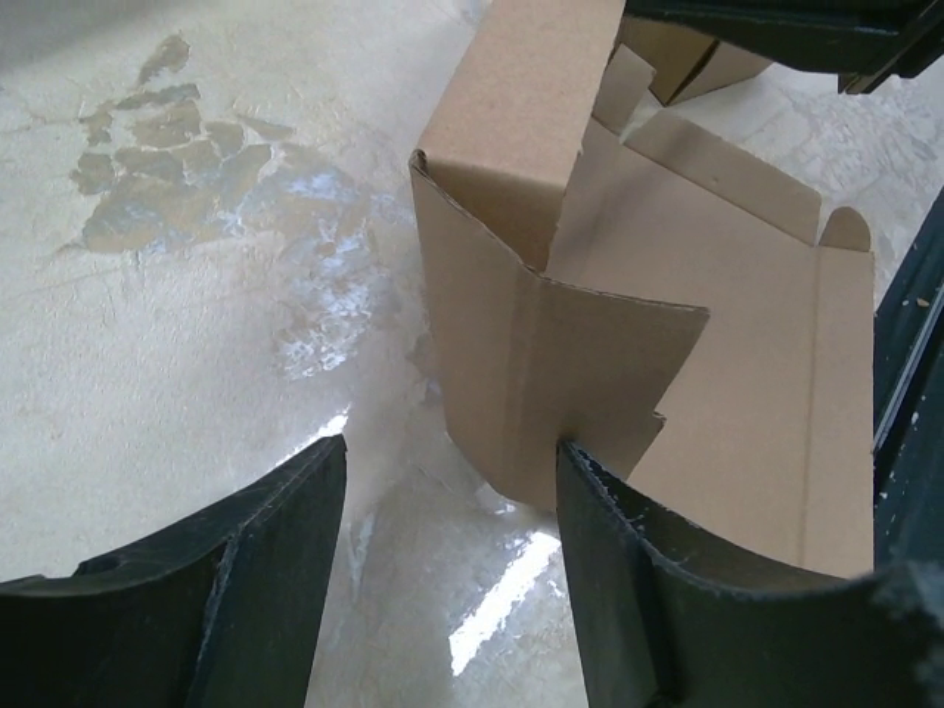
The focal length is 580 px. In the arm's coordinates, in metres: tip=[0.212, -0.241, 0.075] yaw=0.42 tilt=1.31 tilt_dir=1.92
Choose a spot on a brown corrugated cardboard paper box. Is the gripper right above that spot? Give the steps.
Brown corrugated cardboard paper box: at (729, 320)
Where the gripper would land: (408, 505)
Gap right in the picture ≈ 0.152 m
Gap up in the picture ≈ 0.098 m
Picture right, in the arm's axes = (cos(yaw), sin(yaw)) = (cos(0.42), sin(0.42)) = (0.913, 0.408)
Picture up, in the arm's axes = (-sin(yaw), cos(yaw)) = (-0.408, 0.913)
Move = gap right × picture right + gap up × picture up = 0.152 × (0.913, 0.408) + 0.098 × (-0.408, 0.913) = (0.099, 0.151) m
Goal = tip + move = (0.212, -0.241) + (0.099, 0.151) = (0.311, -0.090) m
Distance to move = √(0.099² + 0.151²) = 0.181 m
Lined up (within 0.02 m)? 0.181 ≥ 0.02, so no
